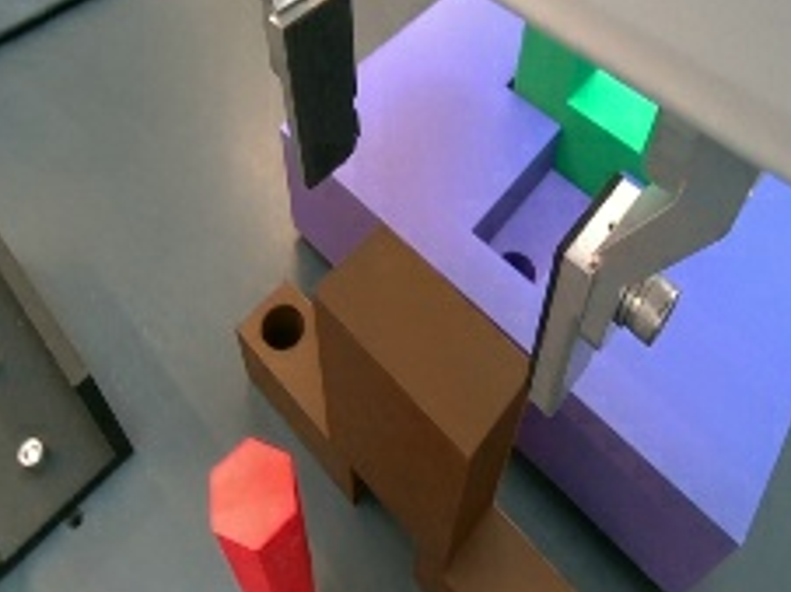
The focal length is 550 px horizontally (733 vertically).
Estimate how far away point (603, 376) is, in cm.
20.6
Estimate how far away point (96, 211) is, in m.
0.31
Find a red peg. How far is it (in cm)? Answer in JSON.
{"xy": [257, 499], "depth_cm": 13.2}
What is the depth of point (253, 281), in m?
0.29
